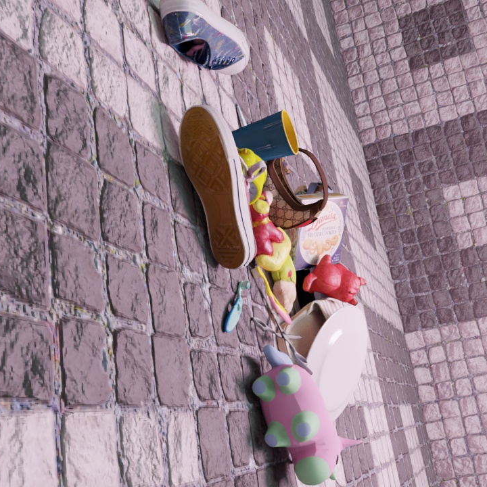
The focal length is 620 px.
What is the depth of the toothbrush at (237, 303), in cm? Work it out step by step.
Edges: (246, 280), (226, 332)
Real span across the line of sight ≈ 8.3 cm
Span in the image = √((246 − 226)² + (332 − 280)²) = 56 px
Distance = focal length × real span ÷ span in the image = 620 × 8.3 ÷ 56 = 91.9 cm
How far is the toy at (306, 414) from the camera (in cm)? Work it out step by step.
Edges: (264, 347), (333, 479)
Real span across the line of sight ≈ 22.9 cm
Span in the image = √((333 − 264)² + (479 − 347)²) = 149 px
Distance = focal length × real span ÷ span in the image = 620 × 22.9 ÷ 149 = 95.3 cm
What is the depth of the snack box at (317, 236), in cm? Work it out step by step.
Edges: (316, 193), (311, 267)
Real span across the line of sight ≈ 14.8 cm
Span in the image = √((316 − 311)² + (267 − 193)²) = 74 px
Distance = focal length × real span ÷ span in the image = 620 × 14.8 ÷ 74 = 124.0 cm
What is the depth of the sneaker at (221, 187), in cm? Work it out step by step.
Edges: (194, 106), (243, 266)
Real span across the line of sight ≈ 24.4 cm
Span in the image = √((243 − 194)² + (266 − 106)²) = 167 px
Distance = focal length × real span ÷ span in the image = 620 × 24.4 ÷ 167 = 90.6 cm
